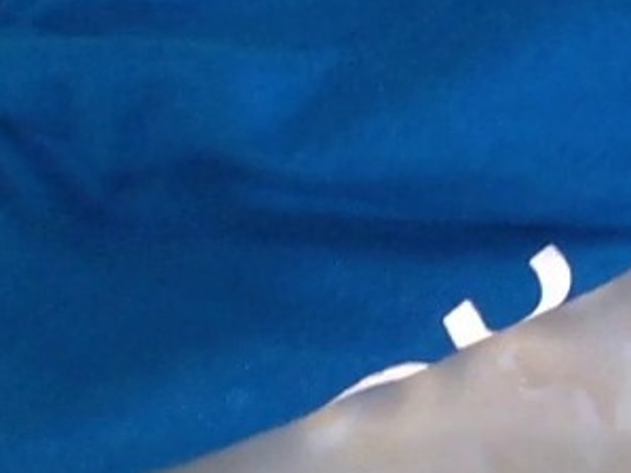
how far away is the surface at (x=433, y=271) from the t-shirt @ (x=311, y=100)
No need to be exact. around 40 millimeters
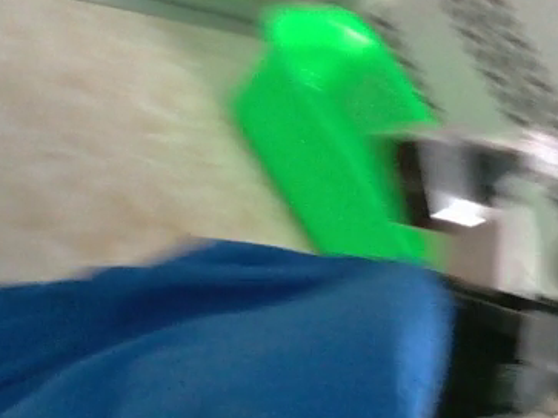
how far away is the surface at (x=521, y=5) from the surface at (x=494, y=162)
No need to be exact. around 542 millimeters
